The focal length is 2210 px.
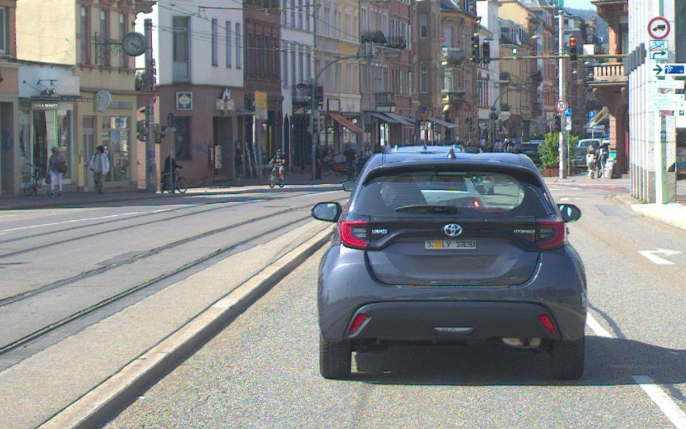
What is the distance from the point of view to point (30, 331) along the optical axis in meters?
17.9

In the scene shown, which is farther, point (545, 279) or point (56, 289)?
point (56, 289)

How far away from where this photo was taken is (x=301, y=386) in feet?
47.0

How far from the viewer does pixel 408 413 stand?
12.7 meters

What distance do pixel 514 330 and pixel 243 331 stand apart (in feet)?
16.3

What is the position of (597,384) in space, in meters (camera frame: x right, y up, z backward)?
(1.64, -1.09, -14.24)

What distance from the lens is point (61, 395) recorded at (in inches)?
512

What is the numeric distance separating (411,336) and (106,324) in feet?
17.1

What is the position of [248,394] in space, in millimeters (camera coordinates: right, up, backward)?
(-586, -1109, -13783)

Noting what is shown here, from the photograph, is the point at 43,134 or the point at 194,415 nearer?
the point at 194,415

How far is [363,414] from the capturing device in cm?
1279

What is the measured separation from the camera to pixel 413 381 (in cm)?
1442

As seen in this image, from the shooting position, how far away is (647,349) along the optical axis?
665 inches

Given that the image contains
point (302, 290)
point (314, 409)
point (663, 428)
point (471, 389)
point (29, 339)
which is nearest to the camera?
point (663, 428)

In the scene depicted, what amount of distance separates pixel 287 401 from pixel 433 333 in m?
1.08

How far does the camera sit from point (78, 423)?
11632 millimetres

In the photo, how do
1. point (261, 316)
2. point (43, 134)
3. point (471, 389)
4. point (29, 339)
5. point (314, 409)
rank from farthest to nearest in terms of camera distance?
1. point (43, 134)
2. point (261, 316)
3. point (29, 339)
4. point (471, 389)
5. point (314, 409)

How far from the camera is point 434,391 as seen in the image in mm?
13893

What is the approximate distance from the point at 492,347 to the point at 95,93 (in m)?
64.8

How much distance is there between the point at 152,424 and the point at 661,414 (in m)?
2.93

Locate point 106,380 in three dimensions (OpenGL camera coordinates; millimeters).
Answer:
(-1465, -1026, -13857)

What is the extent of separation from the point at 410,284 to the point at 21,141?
61.5 m

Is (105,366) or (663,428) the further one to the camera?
(105,366)
